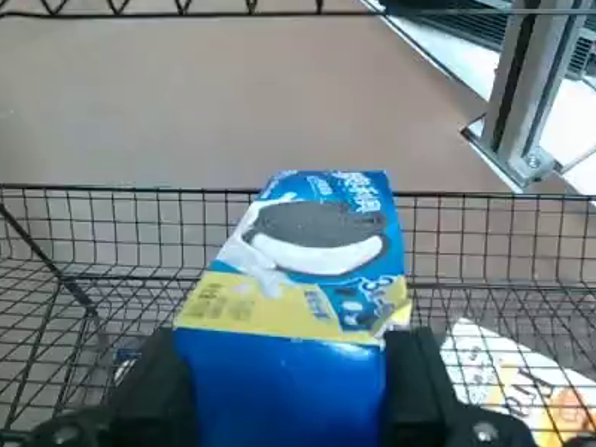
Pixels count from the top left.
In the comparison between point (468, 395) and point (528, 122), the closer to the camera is point (468, 395).
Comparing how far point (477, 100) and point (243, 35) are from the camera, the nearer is point (477, 100).
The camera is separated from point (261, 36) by 0.635 meters.
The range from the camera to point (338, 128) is 0.552 meters.
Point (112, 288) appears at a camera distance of 0.474 meters.
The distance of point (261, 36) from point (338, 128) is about 0.166 meters.
